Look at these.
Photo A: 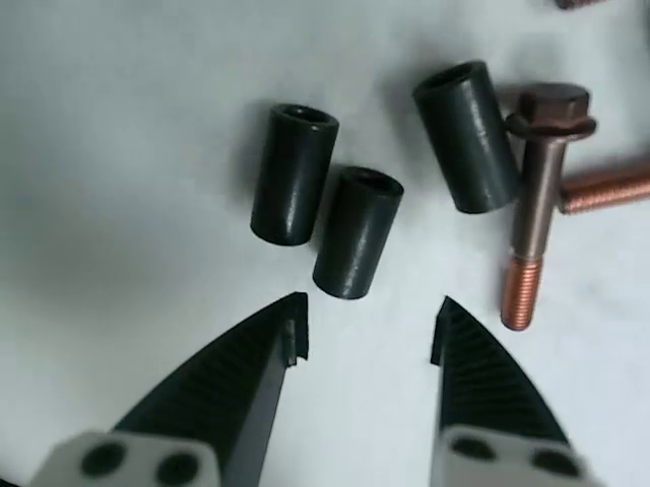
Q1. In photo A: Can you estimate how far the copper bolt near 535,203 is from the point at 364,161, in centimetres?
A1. 4.7

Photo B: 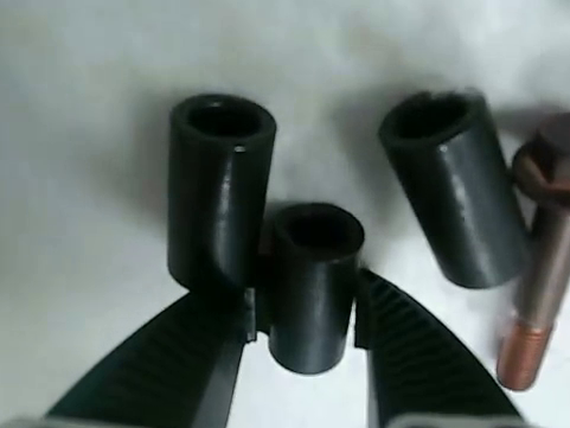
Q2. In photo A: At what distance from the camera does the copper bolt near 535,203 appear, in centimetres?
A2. 12.2

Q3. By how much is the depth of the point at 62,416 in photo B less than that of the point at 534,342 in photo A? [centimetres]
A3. 7.1

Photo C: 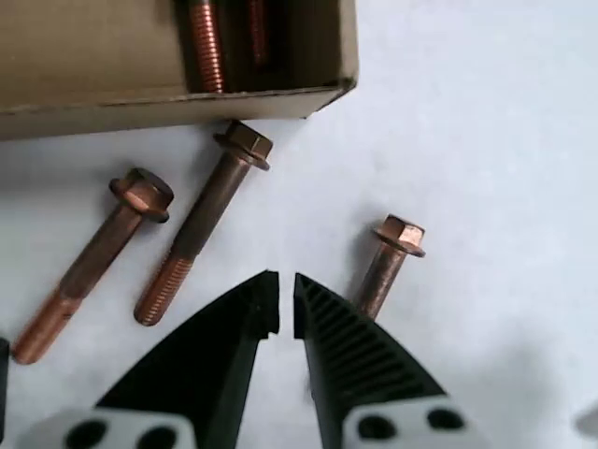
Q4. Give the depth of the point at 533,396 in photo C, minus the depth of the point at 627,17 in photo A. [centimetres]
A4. 7.0

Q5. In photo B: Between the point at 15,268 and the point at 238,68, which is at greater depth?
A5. point at 15,268

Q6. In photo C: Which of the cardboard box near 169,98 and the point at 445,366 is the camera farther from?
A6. point at 445,366

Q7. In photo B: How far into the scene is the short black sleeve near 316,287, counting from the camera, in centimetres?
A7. 10.6

